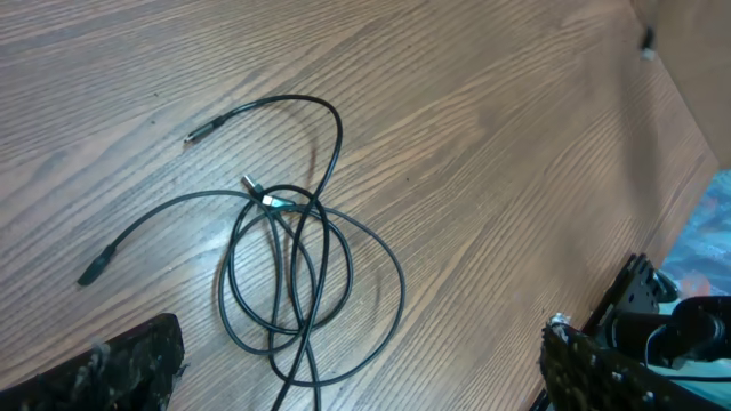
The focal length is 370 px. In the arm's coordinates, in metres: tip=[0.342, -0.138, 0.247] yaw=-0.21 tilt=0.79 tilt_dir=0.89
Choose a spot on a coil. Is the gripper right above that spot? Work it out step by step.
Coil: pixel (274, 201)
Where the gripper would land: (241, 305)
Error right in the image: about 0.020 m
Error up in the image: about 0.093 m
Image right, in the arm's axes = (cos(yaw), sin(yaw)) = (cos(-0.21), sin(-0.21)) = (0.978, -0.208)
Image up, in the arm's axes = (-sin(yaw), cos(yaw)) = (0.208, 0.978)
Move = error right * image right + error up * image up = 0.020 * (0.978, -0.208) + 0.093 * (0.208, 0.978) = (0.039, 0.087) m
New position = tip + move = (0.342, -0.138) + (0.039, 0.087) = (0.381, -0.051) m
Length of the move = sqrt(0.039^2 + 0.087^2) = 0.095 m
Lined up (within 0.02 m)? 0.095 >= 0.02, so no
